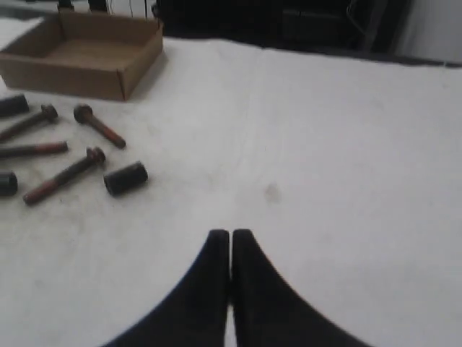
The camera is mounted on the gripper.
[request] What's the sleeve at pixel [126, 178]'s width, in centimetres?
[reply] That'd be about 2.3 centimetres.
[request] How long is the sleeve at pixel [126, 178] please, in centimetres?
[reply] close to 3.9 centimetres
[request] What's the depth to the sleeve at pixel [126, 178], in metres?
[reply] Estimated at 0.327 metres.
